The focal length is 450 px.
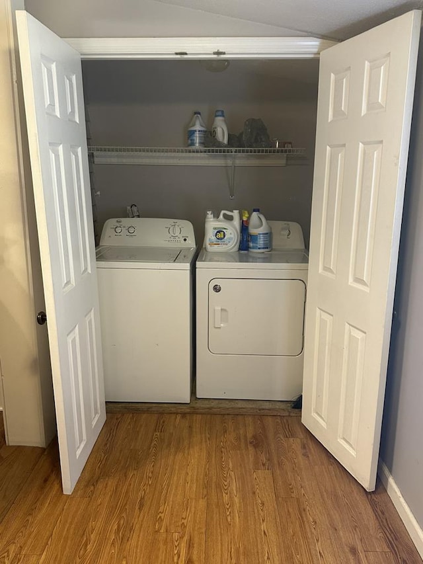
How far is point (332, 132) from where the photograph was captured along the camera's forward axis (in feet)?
6.40

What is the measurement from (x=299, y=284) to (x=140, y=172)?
5.41ft

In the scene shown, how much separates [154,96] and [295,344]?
81.5 inches

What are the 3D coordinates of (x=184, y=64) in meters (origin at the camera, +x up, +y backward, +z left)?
(1.45, -2.99, 0.18)

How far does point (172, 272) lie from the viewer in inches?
95.3

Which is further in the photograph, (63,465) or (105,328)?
(105,328)

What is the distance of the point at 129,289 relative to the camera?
8.07 ft

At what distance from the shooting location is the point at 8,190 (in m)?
1.92

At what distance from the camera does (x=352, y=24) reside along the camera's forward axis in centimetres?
186

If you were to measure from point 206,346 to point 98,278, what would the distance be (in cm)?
72

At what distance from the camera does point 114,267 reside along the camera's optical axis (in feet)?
7.98

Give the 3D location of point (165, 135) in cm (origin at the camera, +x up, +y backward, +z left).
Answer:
(110, -336, 34)

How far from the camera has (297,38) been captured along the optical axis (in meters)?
2.02

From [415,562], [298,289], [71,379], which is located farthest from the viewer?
[298,289]

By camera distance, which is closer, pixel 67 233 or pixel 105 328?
pixel 67 233

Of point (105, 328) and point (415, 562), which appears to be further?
point (105, 328)

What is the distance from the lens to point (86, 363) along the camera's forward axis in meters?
2.11

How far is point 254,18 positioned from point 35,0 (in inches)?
38.4

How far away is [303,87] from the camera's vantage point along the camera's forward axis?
10.2 ft

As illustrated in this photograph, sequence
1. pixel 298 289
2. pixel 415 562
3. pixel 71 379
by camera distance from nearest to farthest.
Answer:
pixel 415 562
pixel 71 379
pixel 298 289

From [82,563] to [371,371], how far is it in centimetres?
129

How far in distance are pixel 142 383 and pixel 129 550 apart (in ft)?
3.36

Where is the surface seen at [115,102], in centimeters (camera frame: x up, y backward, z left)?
(132, -330, 71)
